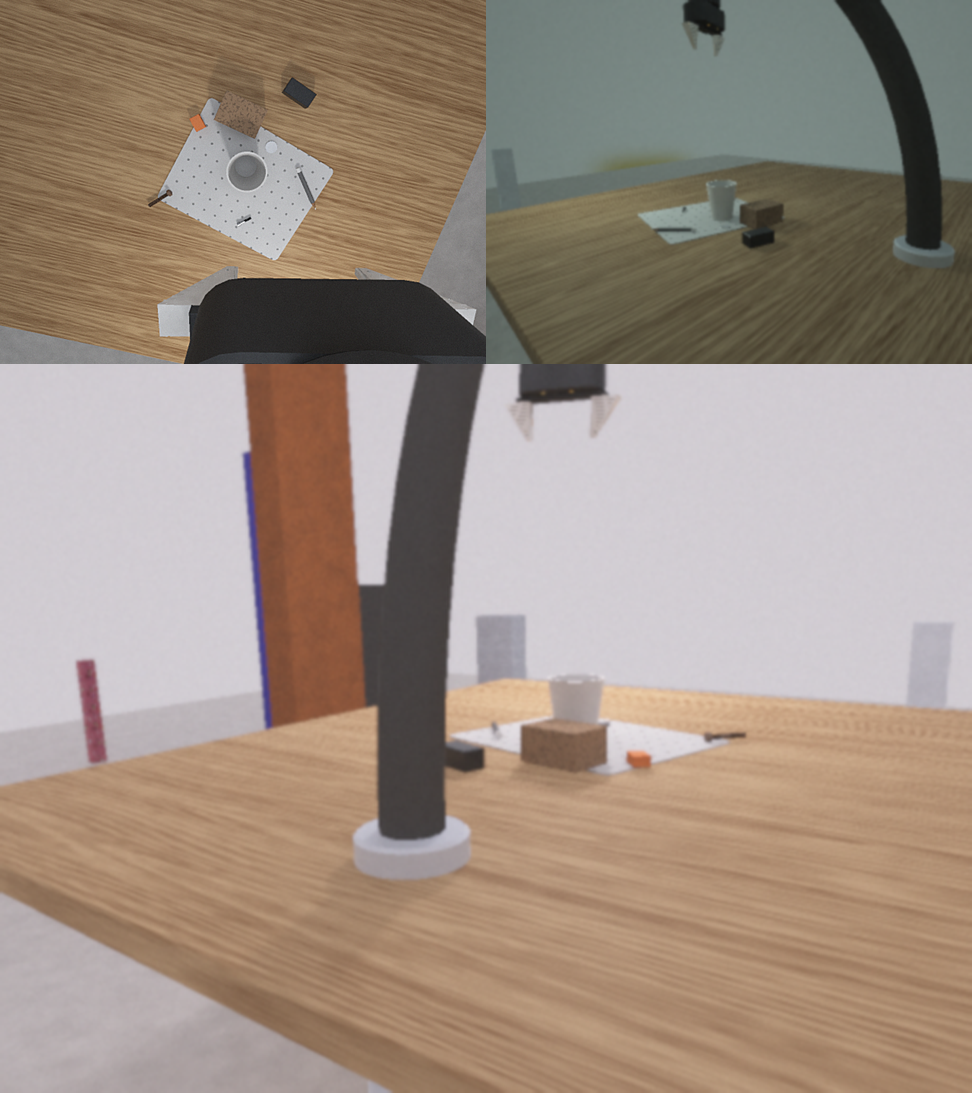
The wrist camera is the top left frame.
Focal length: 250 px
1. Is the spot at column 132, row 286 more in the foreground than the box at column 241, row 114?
no
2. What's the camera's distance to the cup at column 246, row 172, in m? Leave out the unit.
0.518
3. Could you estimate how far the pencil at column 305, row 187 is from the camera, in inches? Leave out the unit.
20.5
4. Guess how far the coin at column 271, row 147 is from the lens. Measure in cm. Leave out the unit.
51.1
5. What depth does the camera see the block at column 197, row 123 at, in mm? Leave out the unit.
489
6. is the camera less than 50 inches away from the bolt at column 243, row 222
yes
